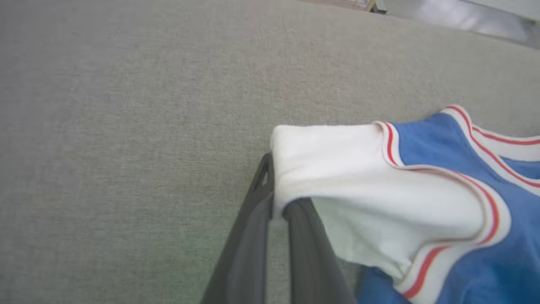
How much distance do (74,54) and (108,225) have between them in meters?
0.147

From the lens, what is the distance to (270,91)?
174 millimetres

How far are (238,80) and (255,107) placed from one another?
0.030 meters

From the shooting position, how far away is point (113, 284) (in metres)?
0.114

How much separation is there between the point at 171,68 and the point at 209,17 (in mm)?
75

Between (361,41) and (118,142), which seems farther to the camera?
(361,41)

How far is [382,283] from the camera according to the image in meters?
0.133

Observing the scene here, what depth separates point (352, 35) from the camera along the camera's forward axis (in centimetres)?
22.1

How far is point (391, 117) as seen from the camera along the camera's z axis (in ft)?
0.596

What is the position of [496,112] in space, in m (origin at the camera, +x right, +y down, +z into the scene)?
(0.245, -0.033, 0.209)

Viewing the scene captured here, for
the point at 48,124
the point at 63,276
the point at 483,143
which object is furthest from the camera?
the point at 483,143

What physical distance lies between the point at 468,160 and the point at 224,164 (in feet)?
0.668

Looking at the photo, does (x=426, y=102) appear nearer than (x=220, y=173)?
No

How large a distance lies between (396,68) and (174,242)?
25.1cm

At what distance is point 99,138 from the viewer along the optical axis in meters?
0.141

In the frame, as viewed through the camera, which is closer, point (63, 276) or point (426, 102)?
point (63, 276)

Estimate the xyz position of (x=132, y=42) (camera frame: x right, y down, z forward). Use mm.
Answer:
(-121, -89, 176)

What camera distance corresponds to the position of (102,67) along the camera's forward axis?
16.3 centimetres

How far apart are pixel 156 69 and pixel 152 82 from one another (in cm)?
1.3

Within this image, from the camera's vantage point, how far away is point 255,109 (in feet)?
0.543

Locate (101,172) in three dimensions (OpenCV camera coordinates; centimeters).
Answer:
(-11.4, 1.9, 13.4)

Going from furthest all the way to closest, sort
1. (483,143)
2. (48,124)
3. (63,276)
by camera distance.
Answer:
(483,143), (48,124), (63,276)

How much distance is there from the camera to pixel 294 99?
0.571 feet
